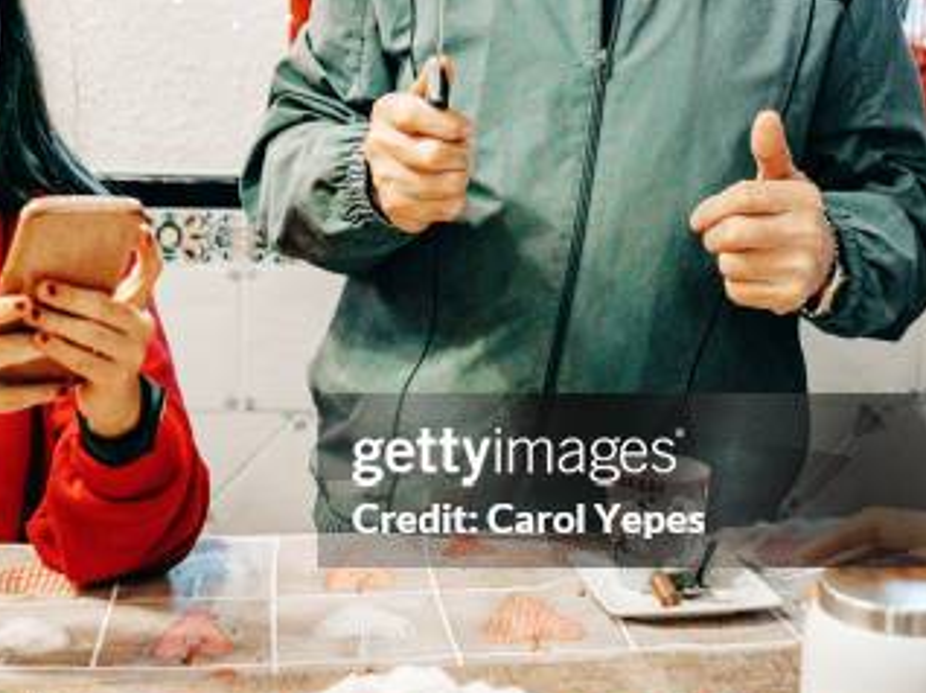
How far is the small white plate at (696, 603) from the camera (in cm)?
90.5
